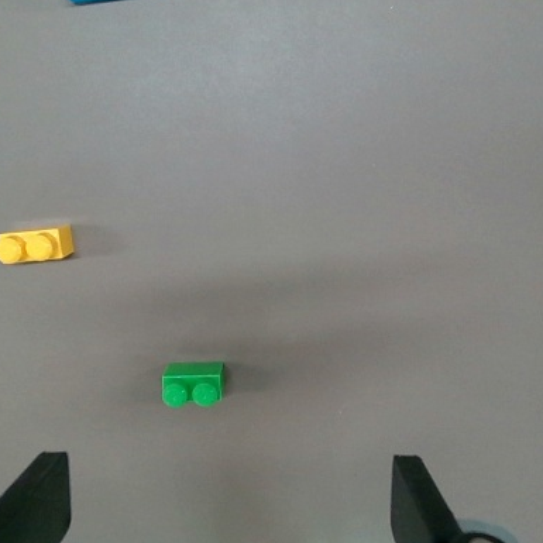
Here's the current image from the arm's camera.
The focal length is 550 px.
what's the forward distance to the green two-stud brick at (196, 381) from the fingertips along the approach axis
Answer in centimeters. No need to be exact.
40 centimeters from the fingertips.

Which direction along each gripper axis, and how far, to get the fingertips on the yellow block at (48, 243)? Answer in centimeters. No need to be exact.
The hand-frame displacement from the fingertips to the yellow block at (48, 243) is 21 centimeters to the left, 5 centimeters up and 38 centimeters forward.

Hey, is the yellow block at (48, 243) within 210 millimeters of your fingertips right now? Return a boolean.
False

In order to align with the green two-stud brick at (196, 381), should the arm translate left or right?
I'm going with left.

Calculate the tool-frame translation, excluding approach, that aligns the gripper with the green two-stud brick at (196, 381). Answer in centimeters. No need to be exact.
Move 7 centimeters to the left and 10 centimeters down.

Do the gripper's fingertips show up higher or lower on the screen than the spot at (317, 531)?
In the camera image, the gripper's fingertips appear higher than the spot at (317, 531).

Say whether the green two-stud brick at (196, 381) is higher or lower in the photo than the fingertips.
In the photo, the green two-stud brick at (196, 381) appears higher than the fingertips.

